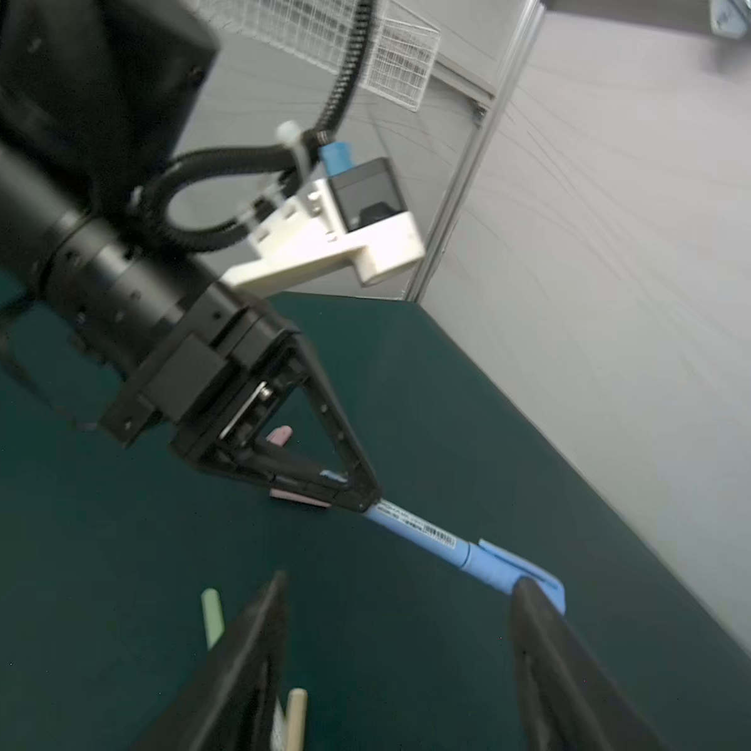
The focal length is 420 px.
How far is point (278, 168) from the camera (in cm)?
18.0
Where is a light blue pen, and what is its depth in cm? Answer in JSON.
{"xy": [483, 559], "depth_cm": 20.4}
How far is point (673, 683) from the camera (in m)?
0.403
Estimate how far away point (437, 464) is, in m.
0.525
